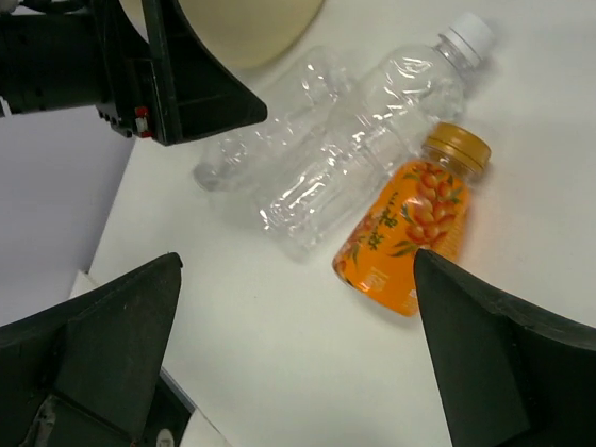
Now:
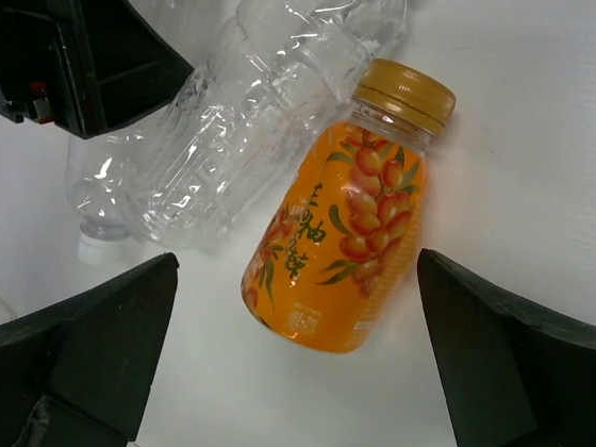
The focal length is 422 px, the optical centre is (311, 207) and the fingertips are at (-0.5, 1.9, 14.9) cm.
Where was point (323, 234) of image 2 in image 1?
[395, 222]
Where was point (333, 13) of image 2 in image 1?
[413, 96]
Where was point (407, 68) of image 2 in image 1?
[459, 128]
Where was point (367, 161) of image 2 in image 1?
[428, 180]
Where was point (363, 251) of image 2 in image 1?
[421, 236]
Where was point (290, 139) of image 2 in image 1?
[373, 178]
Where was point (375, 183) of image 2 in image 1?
[432, 193]
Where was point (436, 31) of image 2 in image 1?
[482, 113]
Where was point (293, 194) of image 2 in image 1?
[374, 207]
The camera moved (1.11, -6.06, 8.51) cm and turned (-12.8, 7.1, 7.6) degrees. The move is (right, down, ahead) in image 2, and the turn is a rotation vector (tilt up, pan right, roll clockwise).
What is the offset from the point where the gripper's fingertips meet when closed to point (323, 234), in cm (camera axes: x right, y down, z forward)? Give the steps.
In image 1: (395, 222)
Lens distortion: small
Without the rotation = (395, 222) rotated by (12.8, -7.1, -7.6) degrees = (338, 120)
Parallax in y = 120 - 234 = -114 px
Pixels from centre = 120 - 207 = -87 px
Depth = (focal length · move down - pixels from centre · move ahead) / parallax = (422 · (-6.06) - (-87) · 8.51) / (-114) = (-2557.32 - (-740.37)) / (-114) = -1816.95 / (-114) = 15.9 cm
Right of the camera = (x - centre x) · depth / focal length = (323 - 311) · 15.9 / 422 = 0.5 cm
Down from the camera = (y - centre y) · depth / focal length = (234 - 207) · 15.9 / 422 = 1.0 cm
From the fingertips = (right, down, depth) - fingertips = (0.5, 1.0, 15.9) - (-0.5, 1.9, 14.9) = (1.0, -0.9, 1.0) cm
Between the fingers? maybe
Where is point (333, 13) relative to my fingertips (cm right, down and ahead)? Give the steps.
In image 1: (413, 96)
Lens distortion: small
Without the rotation = (413, 96) rotated by (12.8, -7.1, -7.6) degrees = (343, -20)
Parallax in y = -20 - 13 = -33 px
Pixels from centre = -20 - 207 = -227 px
Depth = (focal length · move down - pixels from centre · move ahead) / parallax = (422 · (-6.06) - (-227) · 8.51) / (-33) = (-2557.32 - (-1931.77)) / (-33) = -625.55 / (-33) = 19.0 cm
Right of the camera = (x - centre x) · depth / focal length = (333 - 311) · 19.0 / 422 = 1.0 cm
Down from the camera = (y - centre y) · depth / focal length = (13 - 207) · 19.0 / 422 = -8.7 cm
From the fingertips = (right, down, depth) - fingertips = (1.0, -8.7, 19.0) - (-0.5, 1.9, 14.9) = (1.5, -10.6, 4.1) cm
Between the fingers? no
